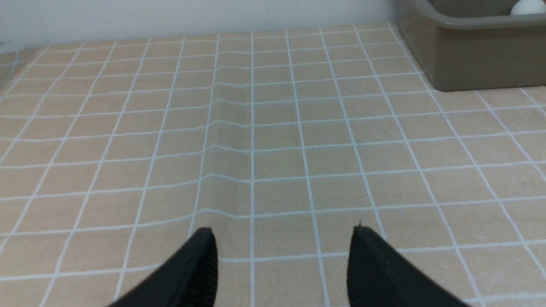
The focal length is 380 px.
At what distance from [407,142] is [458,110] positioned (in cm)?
7.8

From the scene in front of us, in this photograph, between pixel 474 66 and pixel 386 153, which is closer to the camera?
pixel 386 153

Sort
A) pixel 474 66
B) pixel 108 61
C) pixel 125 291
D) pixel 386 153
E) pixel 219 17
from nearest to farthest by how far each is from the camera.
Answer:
pixel 125 291, pixel 386 153, pixel 474 66, pixel 108 61, pixel 219 17

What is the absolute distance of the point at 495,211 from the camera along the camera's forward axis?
0.296 meters

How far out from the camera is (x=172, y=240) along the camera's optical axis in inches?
11.30

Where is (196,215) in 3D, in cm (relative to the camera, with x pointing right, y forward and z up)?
(-6.2, 30.3, -4.4)

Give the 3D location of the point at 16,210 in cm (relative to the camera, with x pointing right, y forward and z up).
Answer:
(-21.0, 31.4, -4.2)

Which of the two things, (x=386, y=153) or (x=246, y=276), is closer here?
(x=246, y=276)

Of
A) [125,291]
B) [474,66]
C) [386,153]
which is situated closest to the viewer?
[125,291]

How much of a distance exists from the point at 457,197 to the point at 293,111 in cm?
17.7

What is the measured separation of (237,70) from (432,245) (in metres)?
0.300

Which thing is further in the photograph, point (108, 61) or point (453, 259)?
point (108, 61)

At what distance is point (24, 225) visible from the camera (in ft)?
0.992

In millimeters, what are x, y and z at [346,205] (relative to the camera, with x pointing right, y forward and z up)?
(57, 305, -37)

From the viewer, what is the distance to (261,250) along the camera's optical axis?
27.7cm

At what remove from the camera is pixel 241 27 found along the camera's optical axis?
55.3 centimetres

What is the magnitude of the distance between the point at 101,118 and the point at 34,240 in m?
0.155

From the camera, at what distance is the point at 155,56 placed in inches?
19.84

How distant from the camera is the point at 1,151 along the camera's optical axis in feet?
1.212

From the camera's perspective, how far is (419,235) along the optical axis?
28.2 centimetres

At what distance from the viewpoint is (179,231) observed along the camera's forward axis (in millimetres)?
293

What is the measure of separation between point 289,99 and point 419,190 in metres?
0.172

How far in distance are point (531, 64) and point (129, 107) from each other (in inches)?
16.48
